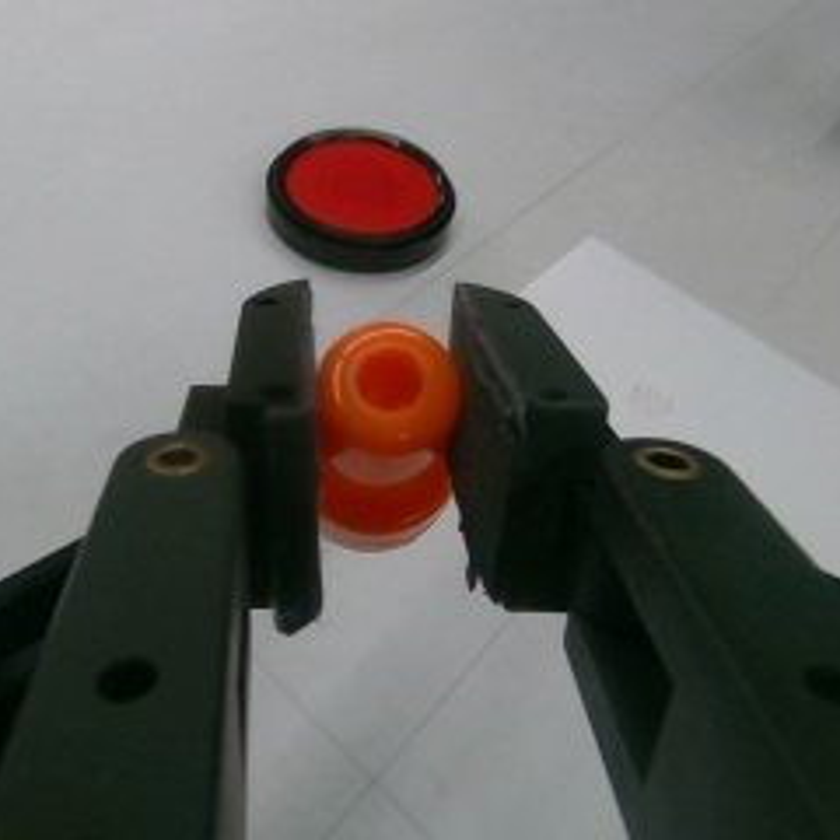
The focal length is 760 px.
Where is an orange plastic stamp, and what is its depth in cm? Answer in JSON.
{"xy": [386, 372], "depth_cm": 10.4}
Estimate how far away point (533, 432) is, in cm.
8.2
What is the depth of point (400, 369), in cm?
10.4
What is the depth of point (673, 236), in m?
0.29
